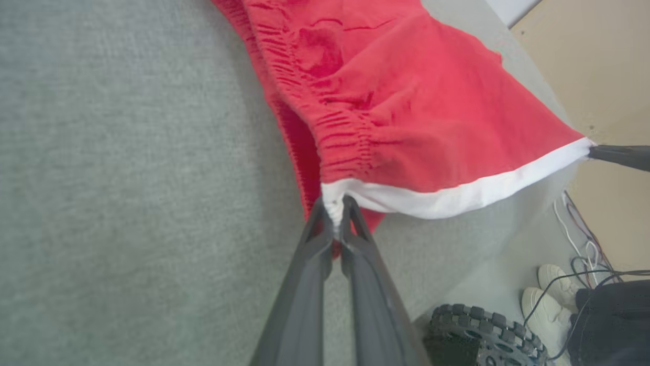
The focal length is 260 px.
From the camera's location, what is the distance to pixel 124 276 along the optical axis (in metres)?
0.096

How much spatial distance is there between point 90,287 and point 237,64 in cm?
13.3

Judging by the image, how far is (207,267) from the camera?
111mm

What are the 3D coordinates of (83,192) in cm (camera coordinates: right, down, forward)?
(-9.7, 0.4, 9.8)

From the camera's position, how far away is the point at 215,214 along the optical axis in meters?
0.120

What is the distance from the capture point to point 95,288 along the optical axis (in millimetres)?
90

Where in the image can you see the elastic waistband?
(338, 137)

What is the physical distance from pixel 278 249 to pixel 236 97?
0.089 metres

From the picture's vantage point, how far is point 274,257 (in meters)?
0.127

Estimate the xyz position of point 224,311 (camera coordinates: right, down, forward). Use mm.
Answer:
(-44, 57, 109)

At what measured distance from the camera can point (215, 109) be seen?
0.138 m

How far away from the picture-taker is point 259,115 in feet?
0.493

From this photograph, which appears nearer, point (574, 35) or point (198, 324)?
point (198, 324)

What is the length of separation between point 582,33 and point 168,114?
1.301 metres

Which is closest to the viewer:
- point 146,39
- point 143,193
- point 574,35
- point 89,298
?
point 89,298

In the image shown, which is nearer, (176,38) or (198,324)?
(198,324)

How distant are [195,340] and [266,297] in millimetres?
34

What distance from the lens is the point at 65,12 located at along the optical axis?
12.1 centimetres
